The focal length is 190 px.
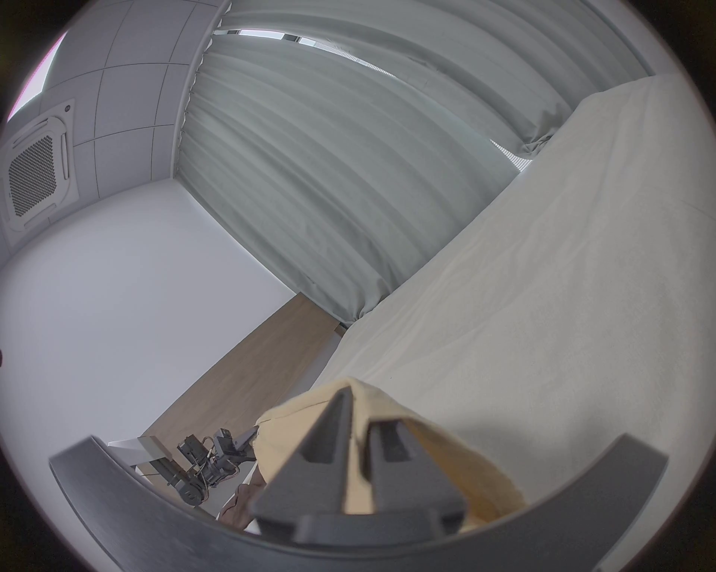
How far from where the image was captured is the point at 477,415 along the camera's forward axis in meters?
0.175

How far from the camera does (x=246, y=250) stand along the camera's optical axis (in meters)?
1.481

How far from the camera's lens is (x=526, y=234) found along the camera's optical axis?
33.4cm

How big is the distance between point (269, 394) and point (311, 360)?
1.085 ft

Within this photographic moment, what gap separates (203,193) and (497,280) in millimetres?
2121

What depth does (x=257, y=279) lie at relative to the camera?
4.554 feet

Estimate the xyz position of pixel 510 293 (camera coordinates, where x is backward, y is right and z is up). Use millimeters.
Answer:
(-280, 265, -12)

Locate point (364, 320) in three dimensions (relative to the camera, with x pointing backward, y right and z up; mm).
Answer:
(-1182, 48, -212)

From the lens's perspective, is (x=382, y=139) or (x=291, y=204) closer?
(x=382, y=139)

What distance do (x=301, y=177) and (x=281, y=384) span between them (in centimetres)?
120.2

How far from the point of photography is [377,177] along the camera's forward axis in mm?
880

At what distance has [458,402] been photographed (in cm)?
21.8

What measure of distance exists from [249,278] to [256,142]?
3.175 ft

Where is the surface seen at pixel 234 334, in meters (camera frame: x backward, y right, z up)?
(-1.048, -0.758, -0.293)

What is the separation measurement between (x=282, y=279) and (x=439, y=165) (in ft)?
4.195

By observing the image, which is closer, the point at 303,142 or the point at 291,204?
the point at 303,142

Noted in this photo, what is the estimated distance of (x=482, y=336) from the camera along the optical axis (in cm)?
27.5

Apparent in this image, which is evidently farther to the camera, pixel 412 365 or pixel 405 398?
pixel 412 365

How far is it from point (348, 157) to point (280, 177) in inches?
18.18

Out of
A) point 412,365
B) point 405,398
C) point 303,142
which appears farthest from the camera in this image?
point 303,142

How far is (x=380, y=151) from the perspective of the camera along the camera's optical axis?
80.7 centimetres

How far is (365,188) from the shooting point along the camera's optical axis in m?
0.935

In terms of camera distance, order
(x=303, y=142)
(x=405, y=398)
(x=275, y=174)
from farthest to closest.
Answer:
(x=275, y=174) > (x=303, y=142) > (x=405, y=398)
